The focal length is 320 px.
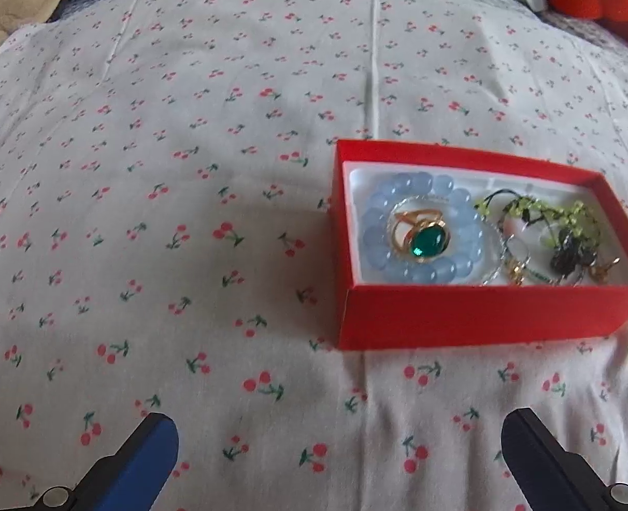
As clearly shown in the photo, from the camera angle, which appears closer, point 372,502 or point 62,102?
point 372,502

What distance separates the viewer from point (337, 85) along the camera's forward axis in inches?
12.25

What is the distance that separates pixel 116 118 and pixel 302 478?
12.60 inches

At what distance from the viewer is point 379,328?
163mm

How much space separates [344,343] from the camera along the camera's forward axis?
175 mm

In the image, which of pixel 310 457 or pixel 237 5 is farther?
pixel 237 5

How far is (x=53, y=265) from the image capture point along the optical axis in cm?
20.5

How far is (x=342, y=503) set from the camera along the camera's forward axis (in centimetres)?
13.7

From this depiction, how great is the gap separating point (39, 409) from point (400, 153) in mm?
241

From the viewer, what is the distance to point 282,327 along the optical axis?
0.184 metres

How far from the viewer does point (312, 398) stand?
16.5cm

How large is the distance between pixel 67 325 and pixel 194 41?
326 mm

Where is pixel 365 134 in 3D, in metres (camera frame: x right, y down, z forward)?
(0.037, -0.090, 0.273)

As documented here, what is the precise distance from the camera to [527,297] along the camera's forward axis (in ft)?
0.475

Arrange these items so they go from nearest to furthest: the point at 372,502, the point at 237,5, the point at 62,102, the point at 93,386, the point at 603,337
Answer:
1. the point at 372,502
2. the point at 93,386
3. the point at 603,337
4. the point at 62,102
5. the point at 237,5

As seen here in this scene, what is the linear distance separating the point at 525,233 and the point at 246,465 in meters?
0.185

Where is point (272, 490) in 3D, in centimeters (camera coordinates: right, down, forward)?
(-2.0, 10.0, 14.1)
